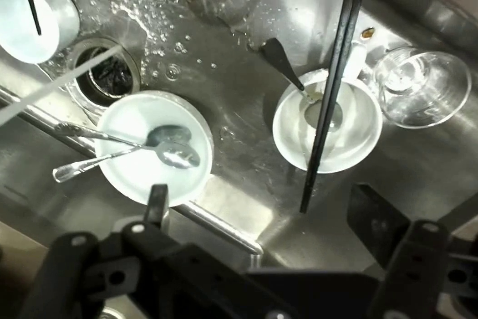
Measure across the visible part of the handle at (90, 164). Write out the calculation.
Actual size ~ 12.2 cm
Edge pixels: (53, 177), (140, 148)
Apparent size = sqrt((140 - 53)**2 + (177 - 148)**2) = 92 px
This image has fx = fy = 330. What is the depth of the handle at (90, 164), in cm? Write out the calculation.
Distance from the camera = focal length * actual size / apparent size = 330 * 12.2 / 92 = 43.8 cm
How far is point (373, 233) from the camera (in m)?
0.138
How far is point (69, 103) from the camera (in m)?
0.512
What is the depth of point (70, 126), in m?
0.431
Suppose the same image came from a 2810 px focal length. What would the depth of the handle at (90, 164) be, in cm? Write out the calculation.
Distance from the camera = focal length * actual size / apparent size = 2810 * 12.2 / 92 = 372.6 cm
